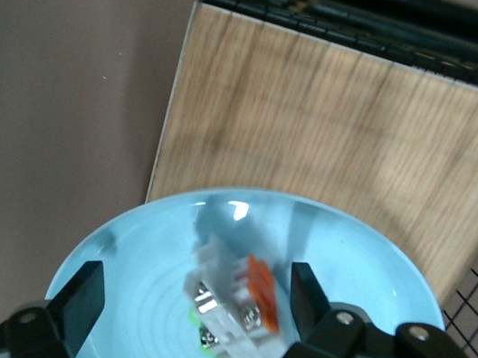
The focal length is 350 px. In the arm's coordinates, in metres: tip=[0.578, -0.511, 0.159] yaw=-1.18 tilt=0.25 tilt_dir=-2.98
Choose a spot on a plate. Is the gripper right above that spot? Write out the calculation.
Plate: pixel (135, 248)
Spot straight below the gripper: (197, 284)
Offset right in the image ≈ -0.028 m
Offset up in the image ≈ 0.019 m
Image right, in the arm's axes = (cos(yaw), sin(yaw)) = (cos(-1.18), sin(-1.18)) = (0.381, -0.925)
Image up, in the arm's axes = (-sin(yaw), cos(yaw)) = (0.925, 0.381)
Move = offset right × image right + offset up × image up = -0.028 × (0.381, -0.925) + 0.019 × (0.925, 0.381) = (0.007, 0.033) m
Target = tip + move = (0.578, -0.511) + (0.007, 0.033) = (0.585, -0.478) m
Distance to move = √(0.007² + 0.033²) = 0.034 m
Lined up (within 0.02 m)? 0.034 ≥ 0.02, so no
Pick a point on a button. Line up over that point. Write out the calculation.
Button: pixel (229, 307)
Spot straight below the gripper: (197, 284)
Offset right in the image ≈ 0.016 m
Offset up in the image ≈ 0.005 m (as if seen from straight overhead; perspective puts the point's pixel below the landing spot)
Image right, in the arm's axes = (cos(yaw), sin(yaw)) = (cos(-1.18), sin(-1.18)) = (0.381, -0.925)
Image up, in the arm's axes = (-sin(yaw), cos(yaw)) = (0.925, 0.381)
Move = offset right × image right + offset up × image up = 0.016 × (0.381, -0.925) + 0.005 × (0.925, 0.381) = (0.011, -0.013) m
Target = tip + move = (0.578, -0.511) + (0.011, -0.013) = (0.589, -0.524) m
Distance to move = √(0.011² + (-0.013)²) = 0.017 m
Lined up before moving (within 0.02 m)? 0.017 < 0.02, so yes
